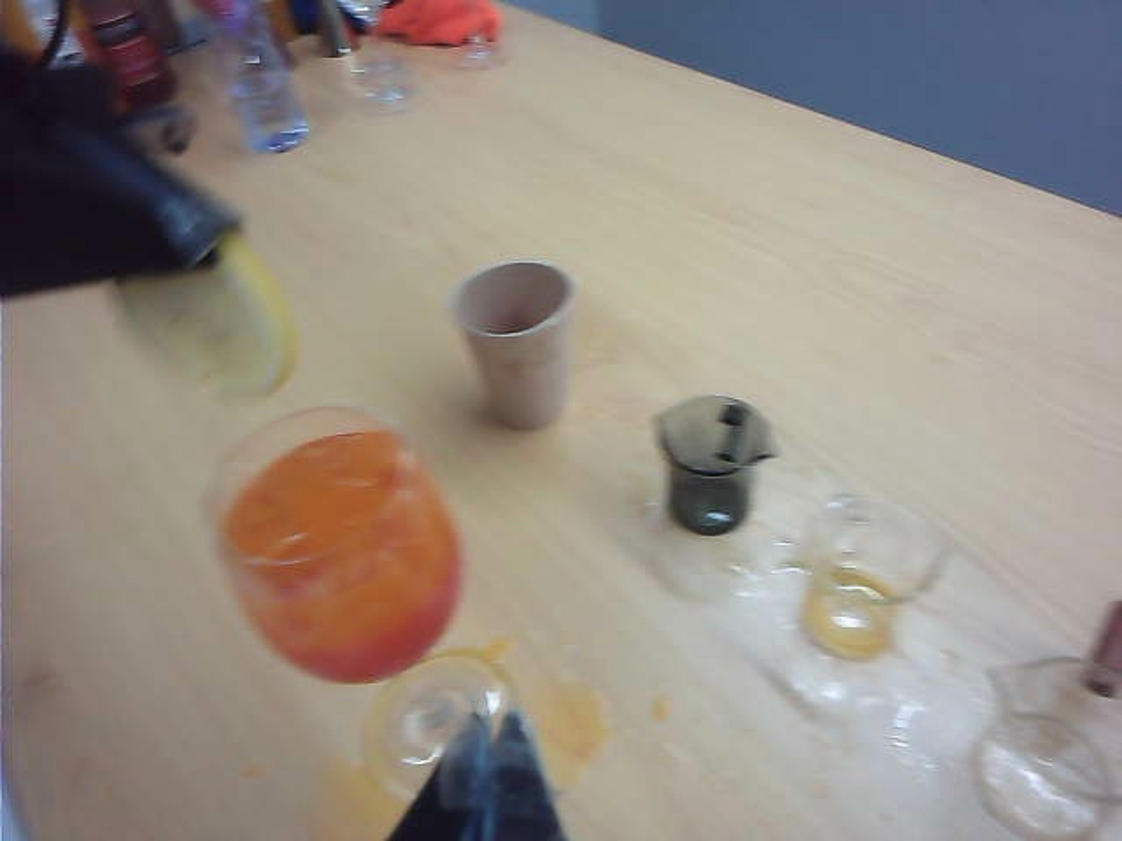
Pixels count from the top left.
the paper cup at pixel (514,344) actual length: 4.2 inches
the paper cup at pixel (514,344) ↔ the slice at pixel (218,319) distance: 9.4 inches
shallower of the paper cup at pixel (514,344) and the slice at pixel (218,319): the slice
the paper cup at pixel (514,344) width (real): 2.4 inches
